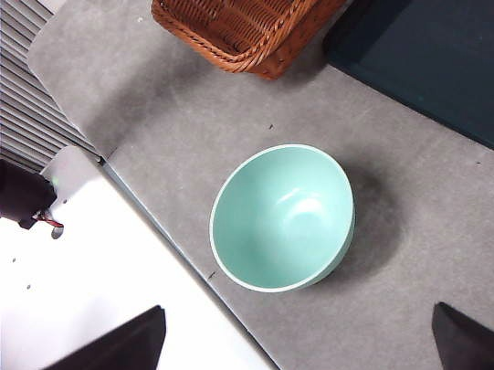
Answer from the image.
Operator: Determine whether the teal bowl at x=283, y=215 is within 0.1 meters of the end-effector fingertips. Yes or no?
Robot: no
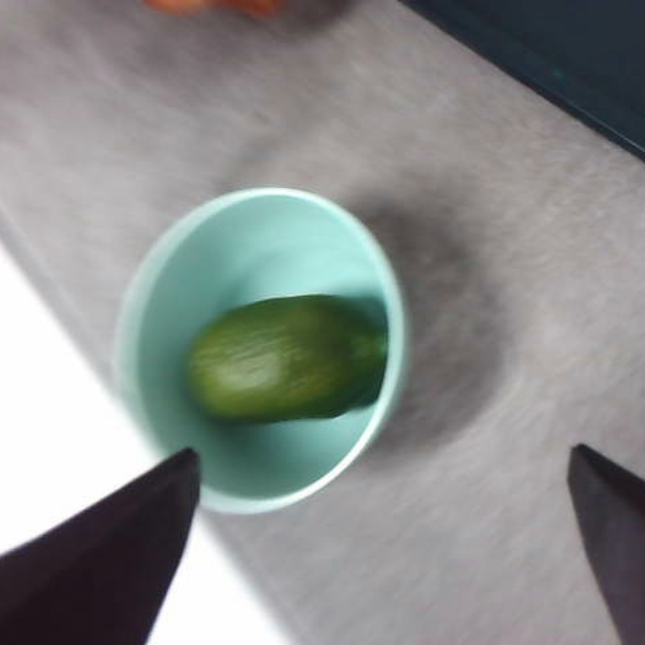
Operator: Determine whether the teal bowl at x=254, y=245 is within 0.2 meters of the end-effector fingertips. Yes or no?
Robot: yes
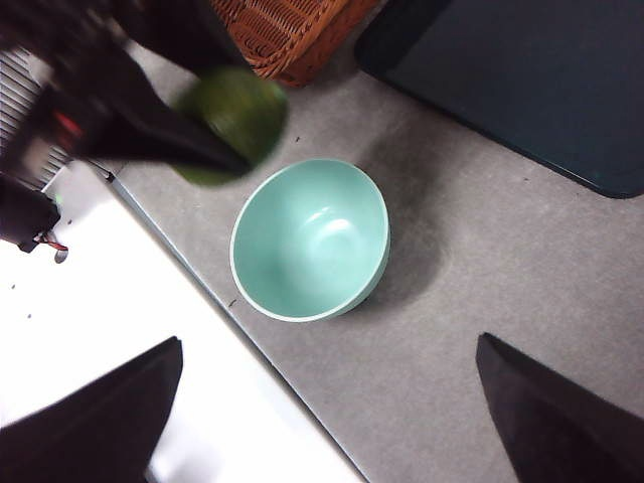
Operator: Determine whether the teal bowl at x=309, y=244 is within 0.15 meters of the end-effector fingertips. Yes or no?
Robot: no
